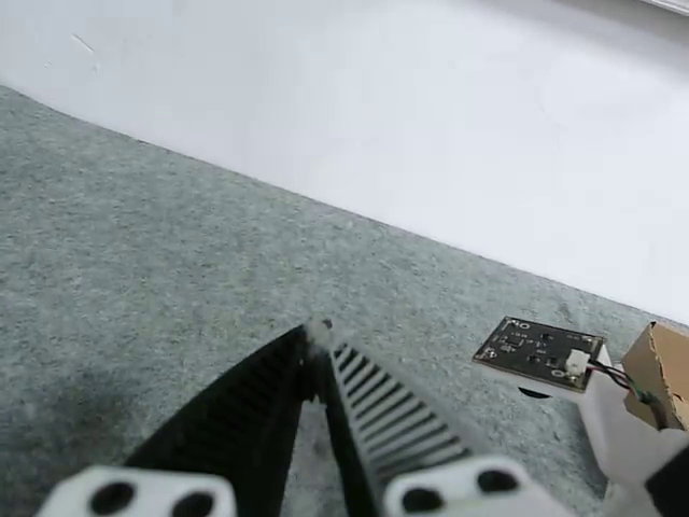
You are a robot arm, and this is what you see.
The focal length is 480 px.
Input: Give the 3D distance separating the white wall seen at (431,107) and the spot at pixel (183,298).
Options: 272 millimeters | 570 millimeters
Output: 272 millimeters
Input: Give the depth of the white wall seen at (431,107) relative to the camera.
Options: 186 millimeters | 285 millimeters | 439 millimeters | 121 millimeters
Output: 439 millimeters
Input: Quick one: depth of the spot at pixel (81,97)?
Options: 139 millimeters | 503 millimeters | 265 millimeters
Output: 503 millimeters
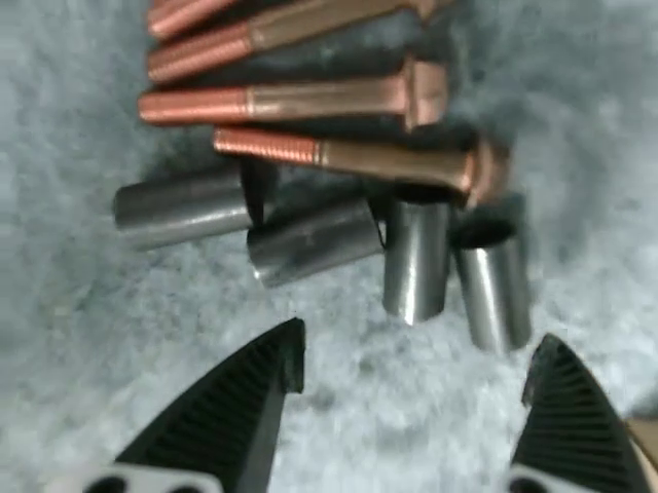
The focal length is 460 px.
Input: Give the 3D distance separating the spot at pixel (416,397) and the copper-coloured bolts seen at (299,100).
Options: 104 millimeters | 174 millimeters
Output: 104 millimeters
Input: Give the depth of the copper-coloured bolts seen at (299,100) relative to the camera.
Options: 116 millimeters | 246 millimeters | 54 millimeters
Output: 116 millimeters
Input: Quick one: depth of the spot at pixel (416,397)?
Options: 158 millimeters | 87 millimeters
Output: 158 millimeters
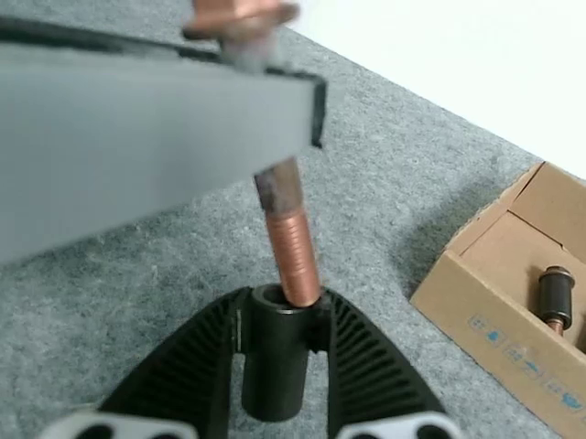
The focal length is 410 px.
Input: Give the 3D distance separating the bolt seen at (293,256) and the black cylindrical sleeve seen at (275,356).
Options: 30 millimeters | 18 millimeters
Output: 30 millimeters
Input: Give the depth of the spot at pixel (488,160) relative to the camera.
Options: 185 millimeters | 398 millimeters
Output: 398 millimeters
Input: Quick one: depth of the bolt seen at (293,256)?
Options: 52 millimeters | 14 millimeters | 101 millimeters | 27 millimeters
Output: 101 millimeters
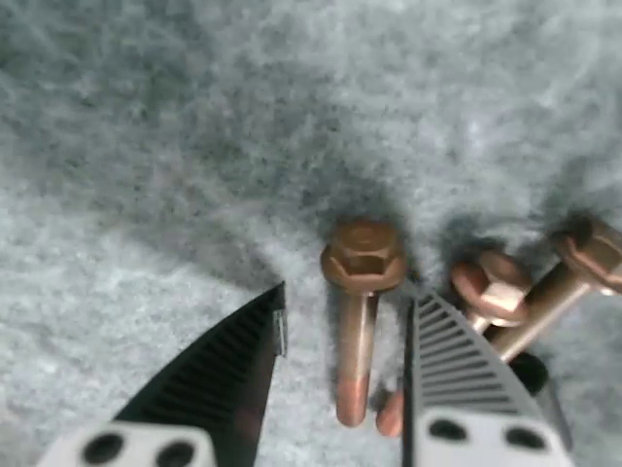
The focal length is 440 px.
Input: Give the 3D distance separating the copper-coloured bolt seen at (360,311) and the spot at pixel (481,353).
Options: 53 millimeters | 30 millimeters
Output: 30 millimeters
Input: Give the depth of the copper-coloured bolt seen at (360,311) relative to the camera.
Options: 208 millimeters | 59 millimeters | 392 millimeters | 111 millimeters
Output: 111 millimeters
Input: Quick one: depth of the spot at pixel (613,302)?
Options: 197 millimeters | 117 millimeters
Output: 117 millimeters
